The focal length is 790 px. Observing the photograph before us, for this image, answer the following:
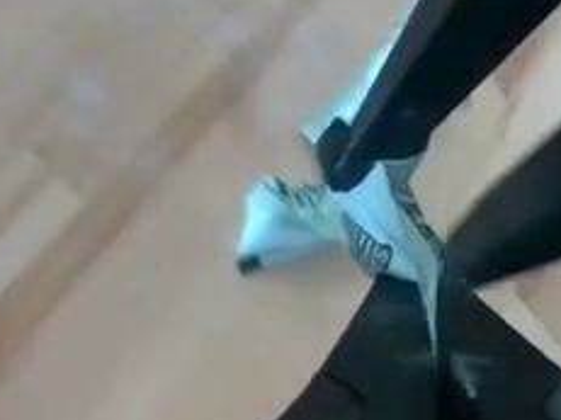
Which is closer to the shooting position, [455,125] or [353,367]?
[353,367]

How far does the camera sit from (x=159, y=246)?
0.203 metres

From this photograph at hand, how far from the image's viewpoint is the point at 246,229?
0.216 meters

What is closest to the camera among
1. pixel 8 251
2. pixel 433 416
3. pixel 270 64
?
pixel 433 416

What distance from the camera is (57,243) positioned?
189 mm

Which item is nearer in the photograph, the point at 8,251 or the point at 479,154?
the point at 8,251

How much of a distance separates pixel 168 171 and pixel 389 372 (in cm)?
13.9

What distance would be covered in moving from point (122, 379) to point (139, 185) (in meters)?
0.048

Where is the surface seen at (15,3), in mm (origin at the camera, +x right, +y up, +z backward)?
(-62, 49, -190)

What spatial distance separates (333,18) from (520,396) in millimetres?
193

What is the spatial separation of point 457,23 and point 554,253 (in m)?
0.039

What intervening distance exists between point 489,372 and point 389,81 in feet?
0.174

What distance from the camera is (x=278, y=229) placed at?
217 millimetres

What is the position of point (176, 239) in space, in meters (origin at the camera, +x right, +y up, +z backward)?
(-0.026, -0.007, -0.206)

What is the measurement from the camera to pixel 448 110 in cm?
11.3

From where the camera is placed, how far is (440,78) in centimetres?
11.1

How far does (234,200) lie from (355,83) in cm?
6.0

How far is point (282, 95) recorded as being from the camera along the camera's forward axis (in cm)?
23.1

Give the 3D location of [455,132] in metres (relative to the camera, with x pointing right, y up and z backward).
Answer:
(0.062, 0.027, -0.271)

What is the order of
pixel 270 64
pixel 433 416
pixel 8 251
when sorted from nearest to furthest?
1. pixel 433 416
2. pixel 8 251
3. pixel 270 64

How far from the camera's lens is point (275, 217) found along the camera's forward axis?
0.708 feet

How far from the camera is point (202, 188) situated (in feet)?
0.698

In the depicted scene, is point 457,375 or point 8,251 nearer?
point 457,375
